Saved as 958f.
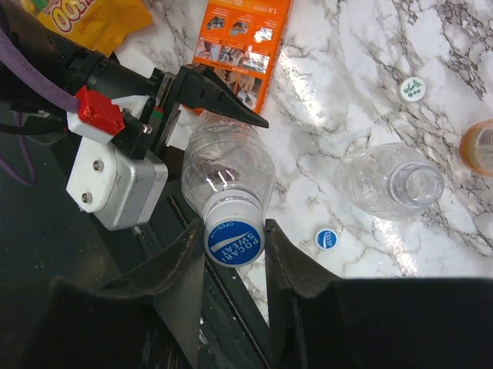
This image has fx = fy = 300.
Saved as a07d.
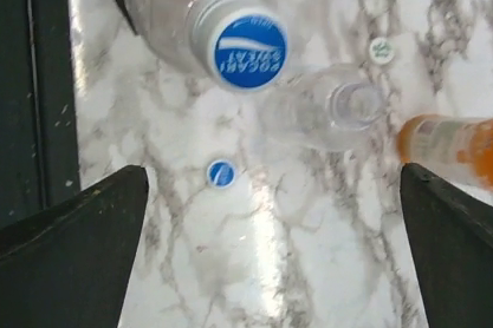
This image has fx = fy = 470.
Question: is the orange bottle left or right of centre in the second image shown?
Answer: Right

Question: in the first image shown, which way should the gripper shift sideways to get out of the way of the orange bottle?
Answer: Left

